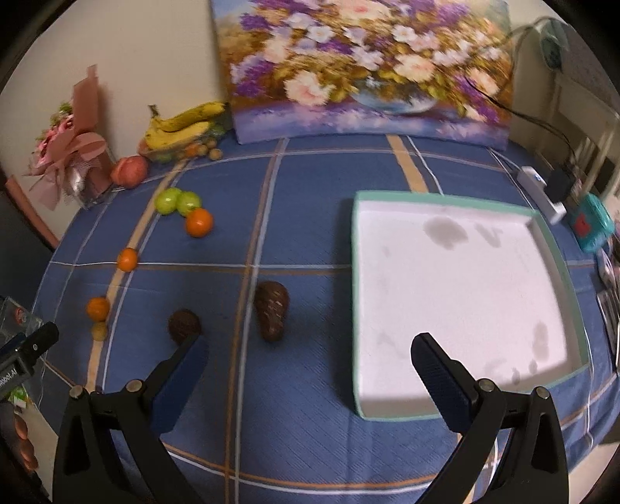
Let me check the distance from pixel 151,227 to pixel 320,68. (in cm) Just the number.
40.1
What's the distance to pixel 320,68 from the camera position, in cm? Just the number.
31.4
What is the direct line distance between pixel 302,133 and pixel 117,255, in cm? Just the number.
40.3
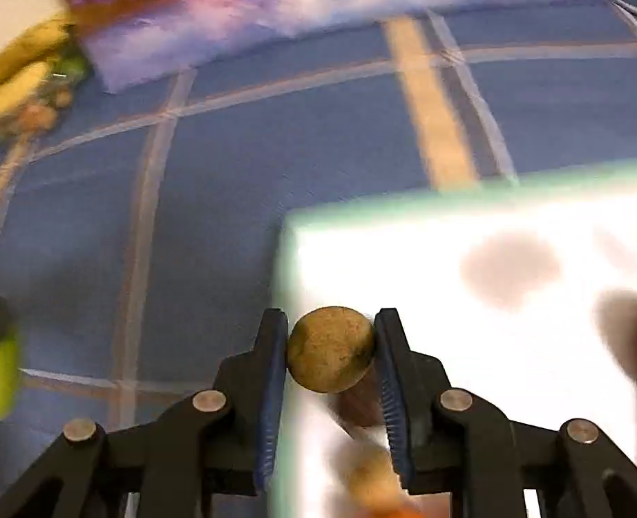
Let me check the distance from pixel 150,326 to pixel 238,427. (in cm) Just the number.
19.1
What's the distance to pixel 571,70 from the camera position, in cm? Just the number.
26.1
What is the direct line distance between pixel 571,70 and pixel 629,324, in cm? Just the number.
20.1
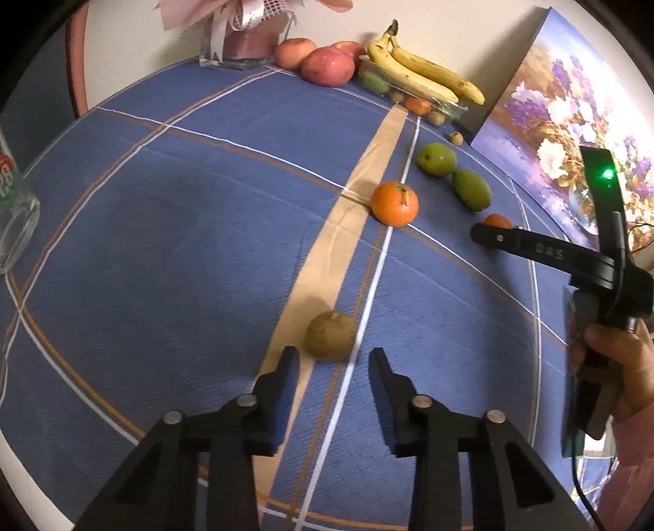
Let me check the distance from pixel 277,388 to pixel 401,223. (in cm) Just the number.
14.3
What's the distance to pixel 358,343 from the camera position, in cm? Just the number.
14.1
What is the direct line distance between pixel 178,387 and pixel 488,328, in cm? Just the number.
22.0
